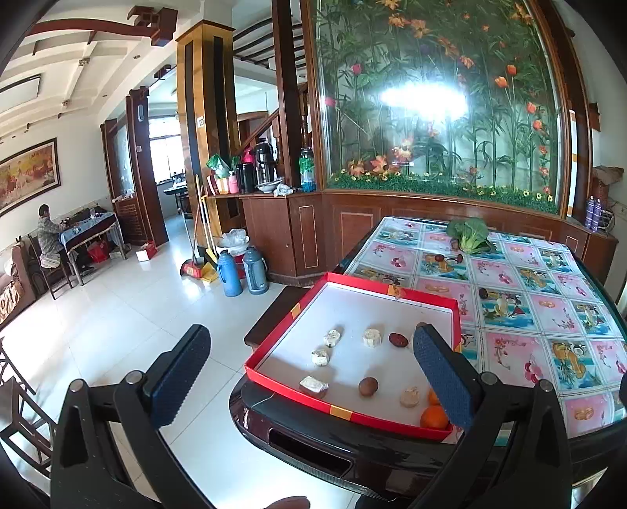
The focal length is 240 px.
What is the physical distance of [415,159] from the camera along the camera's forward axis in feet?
4.422

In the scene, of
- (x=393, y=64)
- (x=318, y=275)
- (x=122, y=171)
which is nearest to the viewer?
(x=393, y=64)

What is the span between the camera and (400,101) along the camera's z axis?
1.211 meters

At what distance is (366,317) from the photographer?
386 mm

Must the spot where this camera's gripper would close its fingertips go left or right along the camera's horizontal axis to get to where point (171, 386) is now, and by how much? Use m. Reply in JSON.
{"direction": "left", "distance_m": 0.049}

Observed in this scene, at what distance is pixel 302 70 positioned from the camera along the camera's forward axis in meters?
2.698

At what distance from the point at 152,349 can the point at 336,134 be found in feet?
6.300

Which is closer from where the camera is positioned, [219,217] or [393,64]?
[393,64]

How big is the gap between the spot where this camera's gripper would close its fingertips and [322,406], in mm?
164

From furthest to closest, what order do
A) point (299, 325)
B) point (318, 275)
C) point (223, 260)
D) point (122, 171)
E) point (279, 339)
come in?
point (122, 171) > point (318, 275) > point (223, 260) > point (299, 325) > point (279, 339)

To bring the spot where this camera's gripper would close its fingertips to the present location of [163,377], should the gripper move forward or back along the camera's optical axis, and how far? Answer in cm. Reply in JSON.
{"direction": "back", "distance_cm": 6.7}

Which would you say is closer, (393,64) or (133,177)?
(393,64)

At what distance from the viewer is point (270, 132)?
6.400 ft

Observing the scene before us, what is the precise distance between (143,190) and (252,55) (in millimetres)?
2840

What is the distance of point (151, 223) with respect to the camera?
2984mm

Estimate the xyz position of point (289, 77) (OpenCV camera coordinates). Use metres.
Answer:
(-0.157, -1.335, 1.406)

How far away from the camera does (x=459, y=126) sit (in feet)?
3.689

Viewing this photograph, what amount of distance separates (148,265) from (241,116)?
4233mm

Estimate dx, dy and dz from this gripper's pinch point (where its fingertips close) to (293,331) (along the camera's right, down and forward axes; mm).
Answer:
(-27, 80, 234)

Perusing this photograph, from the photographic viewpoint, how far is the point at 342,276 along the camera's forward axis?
464mm

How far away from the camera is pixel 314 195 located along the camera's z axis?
5.337 feet

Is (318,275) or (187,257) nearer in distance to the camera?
(318,275)

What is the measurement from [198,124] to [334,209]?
4.728 ft

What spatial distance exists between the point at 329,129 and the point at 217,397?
5.793ft

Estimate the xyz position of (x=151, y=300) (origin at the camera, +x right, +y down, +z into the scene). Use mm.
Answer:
(-1425, 382, 1802)

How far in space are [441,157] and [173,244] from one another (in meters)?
3.406

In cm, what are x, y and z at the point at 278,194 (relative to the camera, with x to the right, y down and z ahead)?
(-22.3, -43.3, 159.4)
